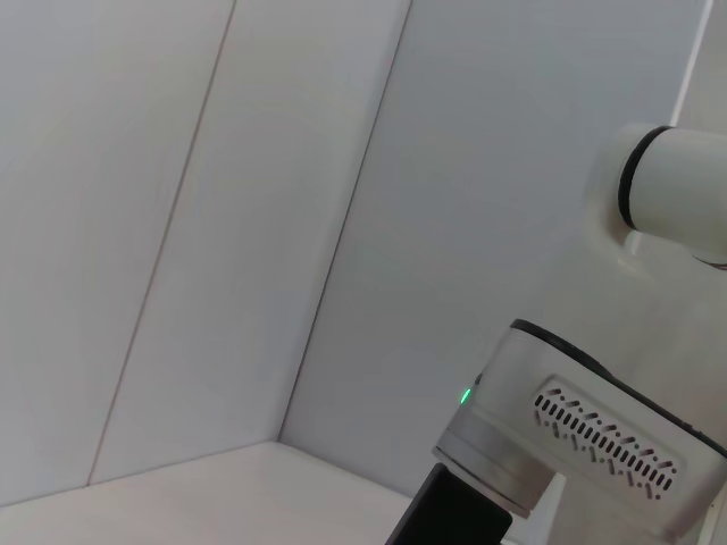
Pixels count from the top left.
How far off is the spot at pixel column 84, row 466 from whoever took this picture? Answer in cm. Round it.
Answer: 64 cm
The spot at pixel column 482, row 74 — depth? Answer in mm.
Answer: 936 mm
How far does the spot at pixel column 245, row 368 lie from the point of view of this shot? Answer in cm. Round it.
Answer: 86 cm
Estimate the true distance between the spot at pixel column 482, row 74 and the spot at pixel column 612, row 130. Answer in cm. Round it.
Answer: 19 cm
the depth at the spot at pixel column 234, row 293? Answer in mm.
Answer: 786 mm
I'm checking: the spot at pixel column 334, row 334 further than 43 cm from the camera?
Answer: Yep
